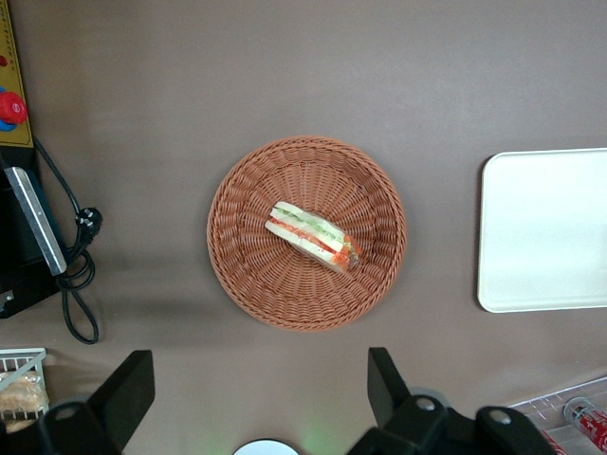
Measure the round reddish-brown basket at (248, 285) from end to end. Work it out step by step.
Physical span ≈ 29.3 cm
Edges: (207, 233), (406, 233)
Span in pixels = 406 − 207 = 199 px
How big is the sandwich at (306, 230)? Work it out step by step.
Physical span ≈ 15.4 cm
Edges: (271, 209), (357, 262)
Span in pixels = √((357 − 271)² + (262 − 209)²) = 101 px
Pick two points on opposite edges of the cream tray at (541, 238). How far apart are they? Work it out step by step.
Physical span ≈ 26.5 cm
Edges: (542, 151), (542, 310)
Span in pixels = 310 − 151 = 159 px
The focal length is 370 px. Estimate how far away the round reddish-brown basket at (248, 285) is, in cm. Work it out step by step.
Distance = focal length × physical span ÷ span in pixels = 370 × 29.3 ÷ 199 = 54.5 cm
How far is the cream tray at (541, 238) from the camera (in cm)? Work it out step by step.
Distance = focal length × physical span ÷ span in pixels = 370 × 26.5 ÷ 159 = 61.7 cm
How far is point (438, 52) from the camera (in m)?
0.549
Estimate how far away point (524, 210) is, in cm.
58.8
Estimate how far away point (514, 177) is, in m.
0.578
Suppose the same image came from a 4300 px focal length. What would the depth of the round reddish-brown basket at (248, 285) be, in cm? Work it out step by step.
Distance = focal length × physical span ÷ span in pixels = 4300 × 29.3 ÷ 199 = 633.1 cm
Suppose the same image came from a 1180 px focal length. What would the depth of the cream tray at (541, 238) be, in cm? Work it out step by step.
Distance = focal length × physical span ÷ span in pixels = 1180 × 26.5 ÷ 159 = 196.7 cm
